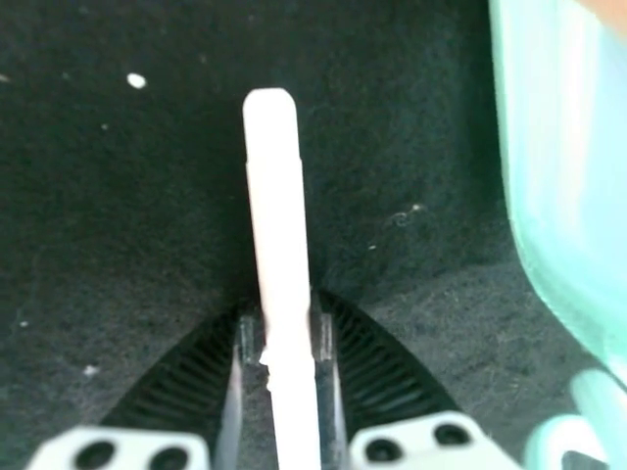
Assess if the white pen @ (276,246) is at a larger distance from the camera than the spot at pixel (466,396). Answer: No
Which is closer to the camera if you compare the spot at pixel (12,27) and the spot at pixel (542,55)? Answer: The spot at pixel (12,27)
Let me know the depth of the spot at pixel (203,274). Round it. Answer: 0.12 m
What distance separates the spot at pixel (111,131) from the camera? Round it. Answer: 0.10 m
depth of the spot at pixel (111,157)
Round it. Answer: 0.11 m
How far is the spot at pixel (79,66) from me, looking through this camera? Round it. Answer: 0.10 m
